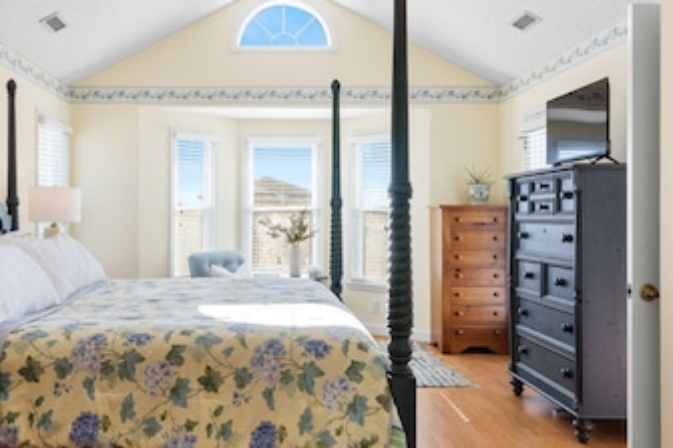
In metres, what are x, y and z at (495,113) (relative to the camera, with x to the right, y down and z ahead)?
(1.40, -1.00, 6.12)

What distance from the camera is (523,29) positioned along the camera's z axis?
191 inches

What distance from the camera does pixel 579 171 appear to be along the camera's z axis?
12.0 ft

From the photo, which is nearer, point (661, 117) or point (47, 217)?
point (661, 117)

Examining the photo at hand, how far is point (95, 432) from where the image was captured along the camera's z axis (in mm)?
2068

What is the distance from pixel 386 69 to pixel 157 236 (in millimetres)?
2557

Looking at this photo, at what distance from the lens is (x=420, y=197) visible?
6.14m

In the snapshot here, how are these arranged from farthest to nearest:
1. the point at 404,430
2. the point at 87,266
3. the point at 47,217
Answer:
the point at 47,217 > the point at 87,266 > the point at 404,430

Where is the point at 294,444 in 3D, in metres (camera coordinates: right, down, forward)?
(-0.14, 0.72, 2.13)

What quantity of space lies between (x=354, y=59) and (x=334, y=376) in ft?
13.8

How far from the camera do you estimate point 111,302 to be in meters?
2.84

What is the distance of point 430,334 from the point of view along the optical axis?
237 inches

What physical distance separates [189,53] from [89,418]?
14.0 feet

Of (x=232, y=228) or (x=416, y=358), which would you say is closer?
(x=416, y=358)

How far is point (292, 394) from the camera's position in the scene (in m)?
2.16

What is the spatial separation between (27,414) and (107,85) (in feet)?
13.8

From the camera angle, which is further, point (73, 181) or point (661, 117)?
point (73, 181)

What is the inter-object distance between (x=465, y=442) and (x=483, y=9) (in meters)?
2.95

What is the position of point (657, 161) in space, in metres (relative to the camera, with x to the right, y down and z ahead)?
(1.15, -0.23, 2.54)

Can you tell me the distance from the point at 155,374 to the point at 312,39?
14.3 feet

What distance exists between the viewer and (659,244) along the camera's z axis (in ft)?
8.25

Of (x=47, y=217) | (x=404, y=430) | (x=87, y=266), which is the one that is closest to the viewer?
(x=404, y=430)

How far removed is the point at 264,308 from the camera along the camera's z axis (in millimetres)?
2706
